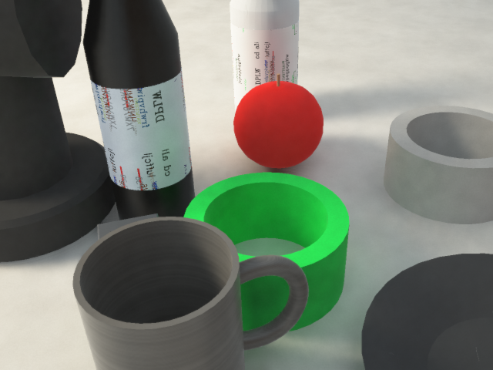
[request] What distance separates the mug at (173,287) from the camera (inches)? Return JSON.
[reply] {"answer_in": 11.4}
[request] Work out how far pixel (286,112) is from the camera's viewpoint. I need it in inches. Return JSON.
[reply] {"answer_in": 16.4}
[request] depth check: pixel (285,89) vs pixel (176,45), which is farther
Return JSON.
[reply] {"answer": "pixel (285,89)"}
